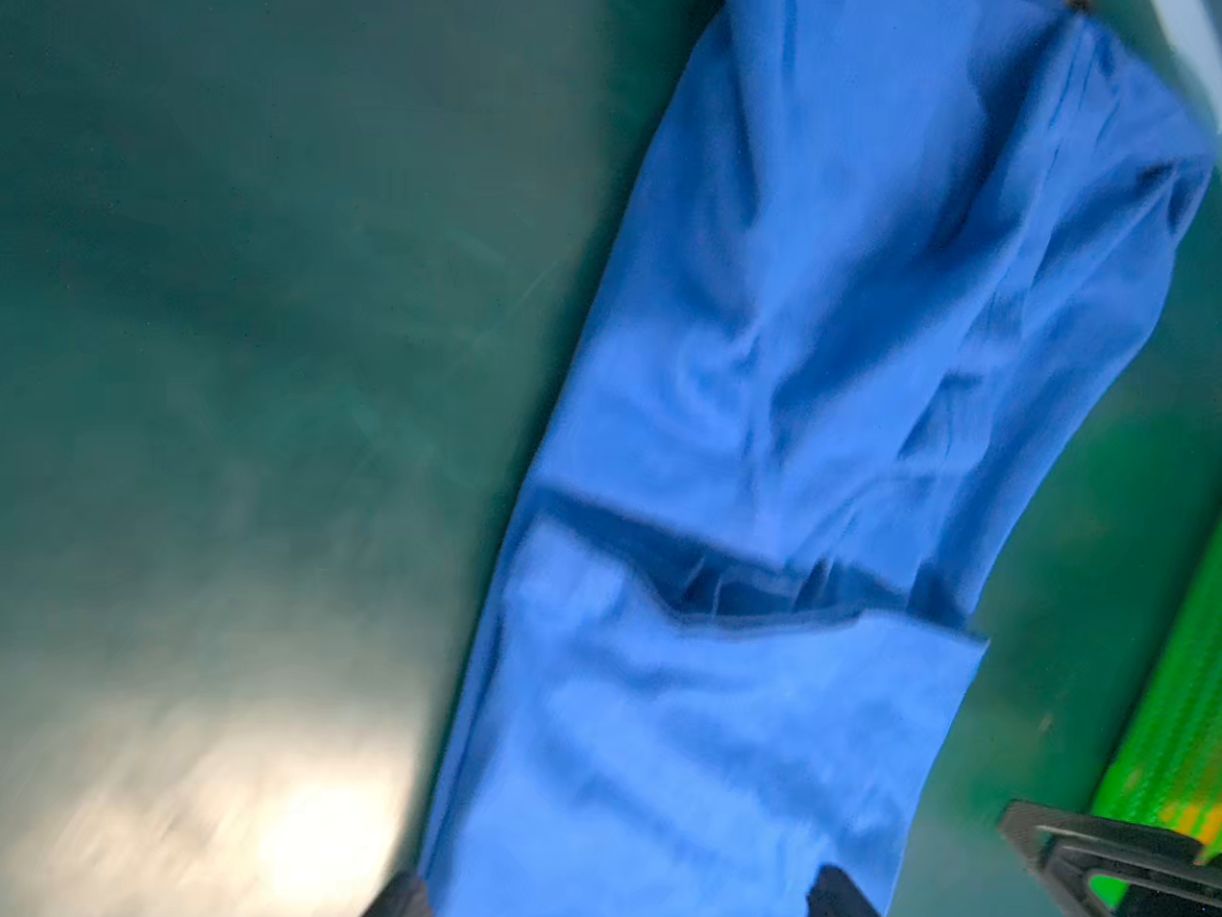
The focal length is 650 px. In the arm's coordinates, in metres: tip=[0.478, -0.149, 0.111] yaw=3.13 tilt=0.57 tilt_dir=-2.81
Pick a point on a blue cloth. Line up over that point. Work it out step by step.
Blue cloth: at (919, 189)
Where the gripper would land: (429, 588)
Gap right in the picture: about 0.156 m
Gap up in the picture: about 0.101 m
Picture right, in the arm's axes = (cos(yaw), sin(yaw)) = (cos(3.13), sin(3.13)) = (-1.000, 0.012)
Picture up, in the arm's axes = (-sin(yaw), cos(yaw)) = (-0.012, -1.000)
Move = gap right * picture right + gap up * picture up = 0.156 * (-1.000, 0.012) + 0.101 * (-0.012, -1.000) = (-0.157, -0.099) m
New position = tip + move = (0.478, -0.149) + (-0.157, -0.099) = (0.321, -0.248) m
Distance to move = sqrt((-0.157)^2 + (-0.099)^2) = 0.186 m
Already lined up (within 0.02 m)? 0.186 >= 0.02, so no
